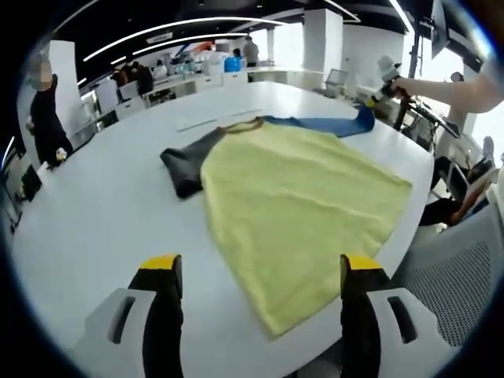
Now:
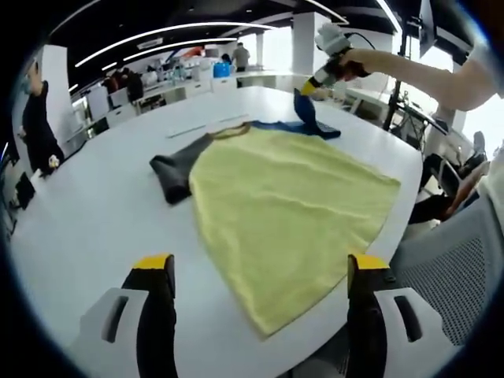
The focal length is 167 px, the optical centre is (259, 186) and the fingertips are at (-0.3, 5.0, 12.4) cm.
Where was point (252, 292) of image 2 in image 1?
[263, 291]
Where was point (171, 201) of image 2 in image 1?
[181, 195]
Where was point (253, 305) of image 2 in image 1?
[264, 305]
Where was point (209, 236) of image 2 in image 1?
[220, 232]
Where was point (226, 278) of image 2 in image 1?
[237, 276]
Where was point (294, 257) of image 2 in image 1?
[306, 256]
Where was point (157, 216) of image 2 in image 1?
[166, 212]
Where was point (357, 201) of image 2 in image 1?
[370, 202]
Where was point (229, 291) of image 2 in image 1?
[239, 290]
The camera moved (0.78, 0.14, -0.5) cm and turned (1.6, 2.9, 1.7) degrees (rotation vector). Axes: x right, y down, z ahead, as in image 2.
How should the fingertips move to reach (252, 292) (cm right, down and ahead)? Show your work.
Same point in image 1: (263, 291)
Lens distortion: too large to triangulate
Estimated depth ~ 15.6 cm
Right of the camera ~ -0.7 cm
Down from the camera ~ 11.5 cm
From the fingertips = (right, down, depth) - fingertips = (-0.7, 11.5, 15.6) - (-0.3, 5.0, 12.4) = (-0.4, 6.5, 3.2) cm
Is that point where the fingertips would close? no
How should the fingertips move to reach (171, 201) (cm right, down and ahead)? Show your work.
Same point in image 1: (181, 195)
Lens distortion: small
Without the rotation = (181, 195) rotated by (-1.6, -2.9, -1.7) degrees = (171, 202)
Parallax in y = 202 - 201 = 1 px, too small to triangulate
Estimated depth ~ 25.8 cm
Right of the camera ~ -15.1 cm
Down from the camera ~ 2.5 cm
From the fingertips = (right, down, depth) - fingertips = (-15.1, 2.5, 25.8) - (-0.3, 5.0, 12.4) = (-14.8, -2.5, 13.4) cm
Is that point where the fingertips would close? no
